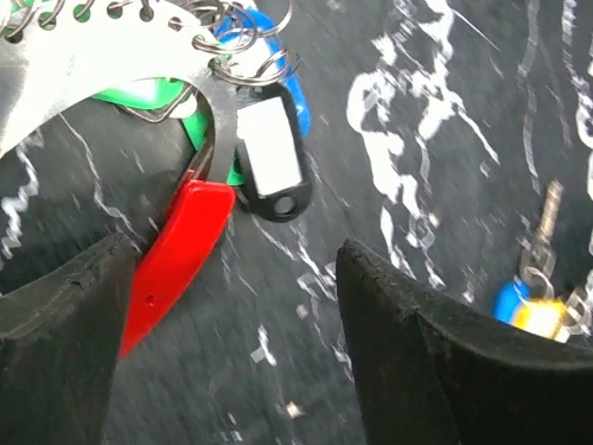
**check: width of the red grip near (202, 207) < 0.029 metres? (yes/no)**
Yes.

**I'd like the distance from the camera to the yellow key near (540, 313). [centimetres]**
About 26.7 centimetres.

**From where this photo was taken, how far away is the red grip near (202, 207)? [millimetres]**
About 152 millimetres.

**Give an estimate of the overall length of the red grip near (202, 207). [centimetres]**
About 6.1 centimetres.

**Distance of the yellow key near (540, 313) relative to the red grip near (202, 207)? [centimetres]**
About 21.3 centimetres.

